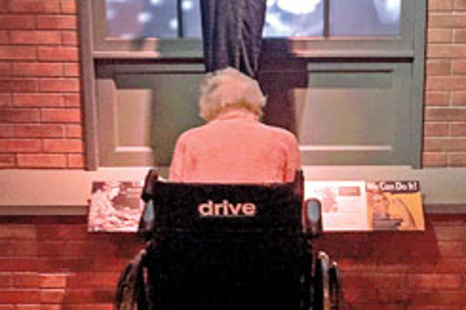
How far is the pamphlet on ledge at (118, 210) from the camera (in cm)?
335.7
